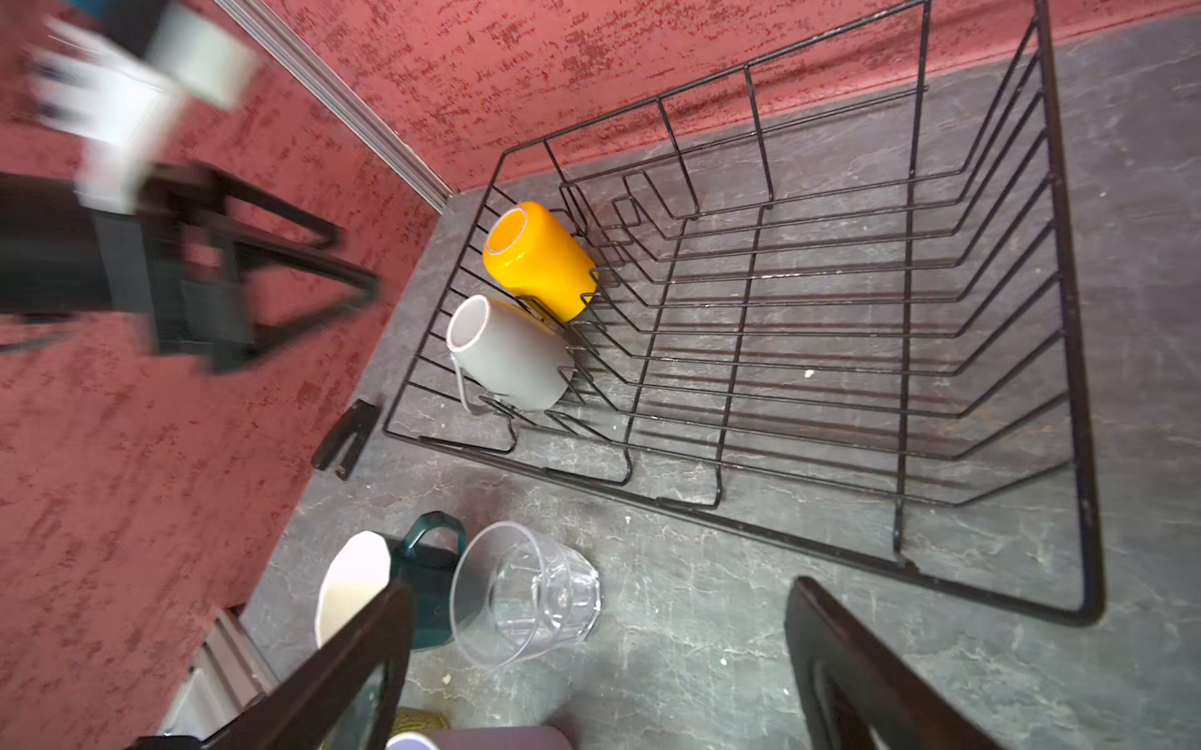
The span of the yellow mug at (535, 259) from edge to edge is 7.7 cm.
Seen from the camera, the yellow mug at (535, 259) lies at a depth of 39.0 cm.
The camera sees the dish rack at (827, 392) at a depth of 31.6 cm.
